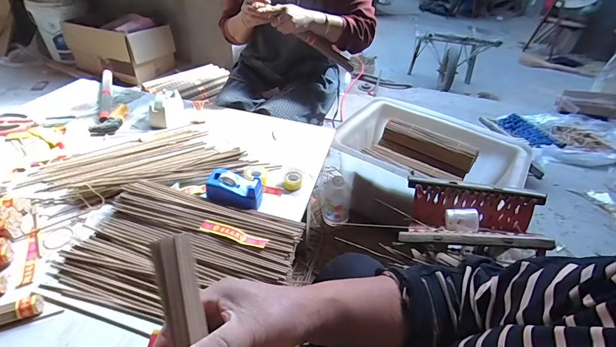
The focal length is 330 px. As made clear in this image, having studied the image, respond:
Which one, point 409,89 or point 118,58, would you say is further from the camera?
point 409,89

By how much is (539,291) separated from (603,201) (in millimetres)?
1550

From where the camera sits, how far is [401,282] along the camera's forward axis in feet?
1.046

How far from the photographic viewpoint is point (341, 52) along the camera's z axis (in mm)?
1042

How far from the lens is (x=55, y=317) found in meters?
0.441

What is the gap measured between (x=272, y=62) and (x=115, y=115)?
0.501m

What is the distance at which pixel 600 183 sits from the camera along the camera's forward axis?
1.496 meters

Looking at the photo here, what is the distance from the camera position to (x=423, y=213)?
0.842m

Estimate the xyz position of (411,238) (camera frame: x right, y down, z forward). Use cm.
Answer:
(24.1, 15.1, 77.5)

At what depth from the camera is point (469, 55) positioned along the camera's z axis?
255.1 centimetres

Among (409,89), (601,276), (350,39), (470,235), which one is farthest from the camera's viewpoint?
(409,89)

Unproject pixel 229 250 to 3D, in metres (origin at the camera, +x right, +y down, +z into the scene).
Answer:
(-0.122, 0.120, 0.520)

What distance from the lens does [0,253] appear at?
485mm

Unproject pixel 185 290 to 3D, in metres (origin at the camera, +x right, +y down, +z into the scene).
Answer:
(-0.083, 0.080, 0.228)

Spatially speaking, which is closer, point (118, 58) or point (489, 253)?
point (489, 253)

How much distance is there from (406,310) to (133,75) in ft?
6.560

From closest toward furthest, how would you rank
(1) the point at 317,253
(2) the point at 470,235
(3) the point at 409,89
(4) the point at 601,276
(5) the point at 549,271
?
1. (4) the point at 601,276
2. (5) the point at 549,271
3. (2) the point at 470,235
4. (1) the point at 317,253
5. (3) the point at 409,89

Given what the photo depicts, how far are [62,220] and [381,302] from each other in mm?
560

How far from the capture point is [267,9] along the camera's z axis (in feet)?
2.961

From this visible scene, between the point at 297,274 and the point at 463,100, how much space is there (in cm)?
158.0

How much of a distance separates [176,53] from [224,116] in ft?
4.711

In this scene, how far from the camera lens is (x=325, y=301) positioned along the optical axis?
270mm

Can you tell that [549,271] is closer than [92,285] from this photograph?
Yes
